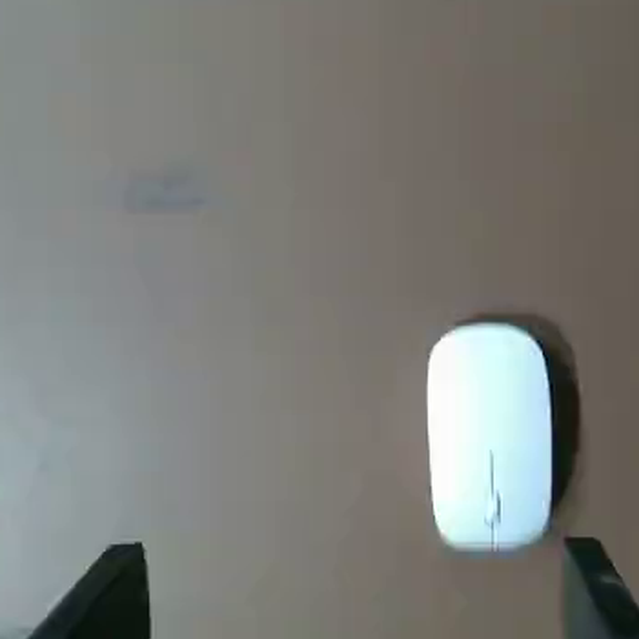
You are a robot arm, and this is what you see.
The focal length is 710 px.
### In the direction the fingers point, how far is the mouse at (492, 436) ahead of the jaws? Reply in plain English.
Along where the gripper points, the separation between its tips and the mouse at (492, 436) is 0.173 m.

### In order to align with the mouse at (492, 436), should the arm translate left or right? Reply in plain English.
The mouse at (492, 436) lies to the gripper's right.

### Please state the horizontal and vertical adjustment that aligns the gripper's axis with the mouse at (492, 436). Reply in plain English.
To center the mouse at (492, 436) on the tool axis, the gripper moves 0.052 m to the right and 0.029 m down.

